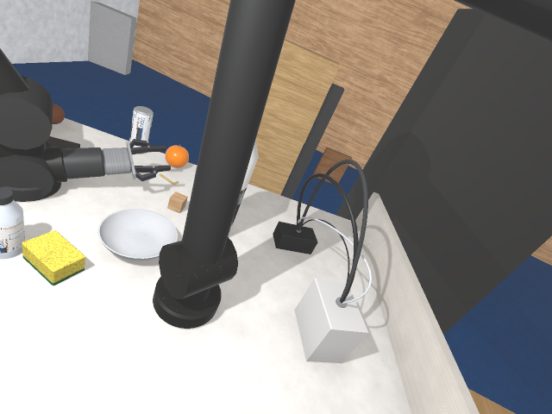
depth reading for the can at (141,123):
90.7 cm
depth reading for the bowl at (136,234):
69.5 cm
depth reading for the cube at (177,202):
79.5 cm
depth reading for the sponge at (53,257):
53.7 cm
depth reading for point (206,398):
48.4 cm
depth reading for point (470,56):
105.8 cm
